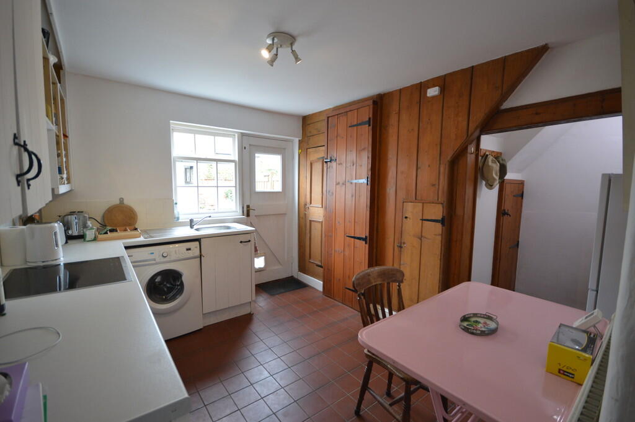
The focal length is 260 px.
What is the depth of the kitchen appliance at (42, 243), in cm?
152.0
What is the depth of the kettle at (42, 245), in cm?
152.0
